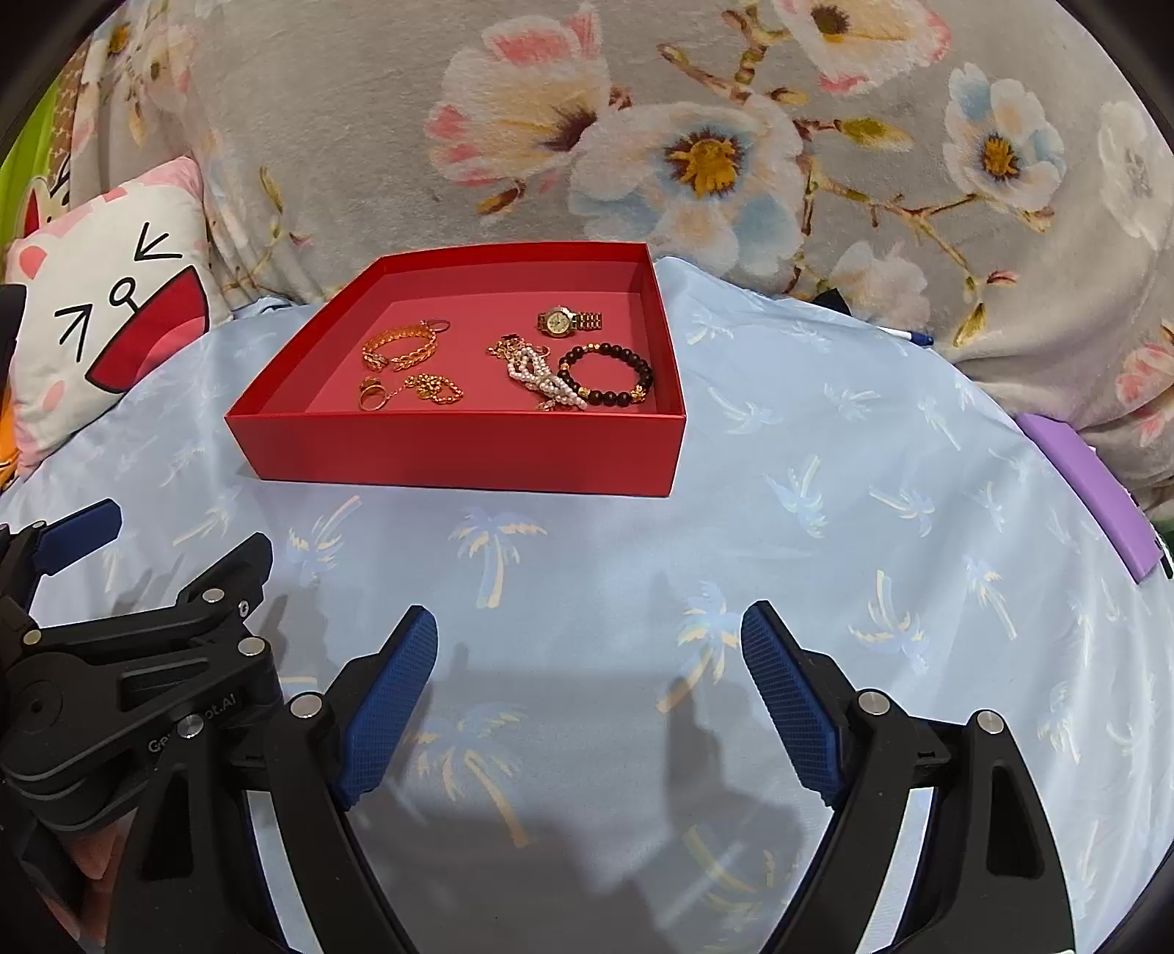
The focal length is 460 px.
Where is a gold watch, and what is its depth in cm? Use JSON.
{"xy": [566, 321], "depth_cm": 31.5}
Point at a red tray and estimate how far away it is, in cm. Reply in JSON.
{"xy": [456, 448], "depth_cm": 19.8}
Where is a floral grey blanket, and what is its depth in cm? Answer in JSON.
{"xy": [880, 183], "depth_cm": 28.3}
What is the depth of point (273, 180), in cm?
33.4
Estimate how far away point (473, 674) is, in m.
0.148
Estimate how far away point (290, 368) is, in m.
0.244
